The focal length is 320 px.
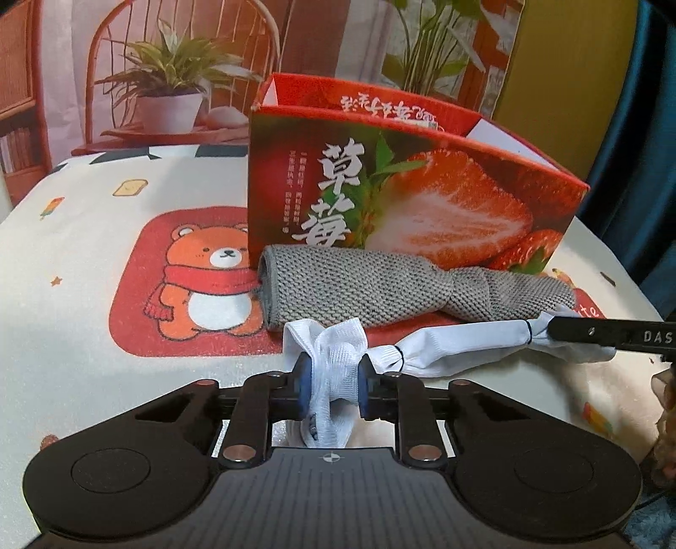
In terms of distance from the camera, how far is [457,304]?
0.740ft

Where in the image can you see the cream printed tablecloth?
(76,262)

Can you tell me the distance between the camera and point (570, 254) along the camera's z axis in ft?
1.196

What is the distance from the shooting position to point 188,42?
40.0 cm

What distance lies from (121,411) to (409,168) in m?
0.235

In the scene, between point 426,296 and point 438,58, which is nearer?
point 426,296

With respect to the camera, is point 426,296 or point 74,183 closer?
point 426,296

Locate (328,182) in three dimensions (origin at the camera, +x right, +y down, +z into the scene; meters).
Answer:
(-0.004, -0.065, 0.197)

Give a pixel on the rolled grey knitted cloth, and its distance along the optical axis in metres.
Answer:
(380, 287), 0.215 metres

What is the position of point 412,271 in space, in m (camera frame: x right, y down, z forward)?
(0.057, -0.008, 0.227)

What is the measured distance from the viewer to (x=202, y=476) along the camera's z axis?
0.158 ft

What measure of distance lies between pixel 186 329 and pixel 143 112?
0.541 m

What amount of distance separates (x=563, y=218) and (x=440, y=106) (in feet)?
0.739

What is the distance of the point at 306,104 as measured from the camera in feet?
1.123

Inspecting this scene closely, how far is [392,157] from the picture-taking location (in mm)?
189

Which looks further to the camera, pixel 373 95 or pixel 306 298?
pixel 373 95

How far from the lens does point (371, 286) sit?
0.212m

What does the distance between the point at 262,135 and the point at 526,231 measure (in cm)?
23.2

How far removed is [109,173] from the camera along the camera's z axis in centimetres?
33.6
